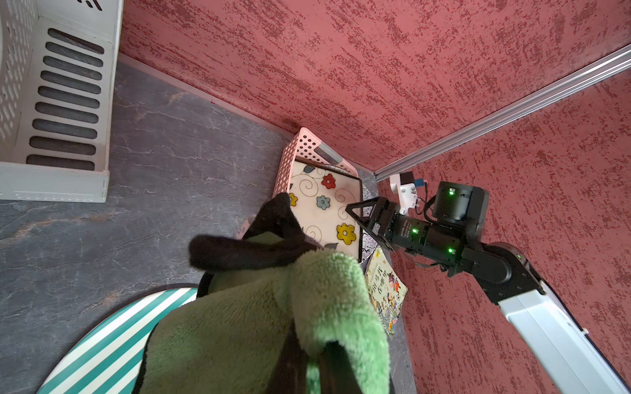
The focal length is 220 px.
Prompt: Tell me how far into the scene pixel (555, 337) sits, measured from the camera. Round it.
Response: It's roughly 26 centimetres from the lens.

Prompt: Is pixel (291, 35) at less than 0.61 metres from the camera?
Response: yes

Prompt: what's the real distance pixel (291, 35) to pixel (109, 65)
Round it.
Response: 30 centimetres or so.

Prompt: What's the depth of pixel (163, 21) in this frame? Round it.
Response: About 36 centimetres from the camera.

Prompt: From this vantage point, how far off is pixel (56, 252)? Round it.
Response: I'd estimate 26 centimetres.

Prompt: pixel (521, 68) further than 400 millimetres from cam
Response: yes

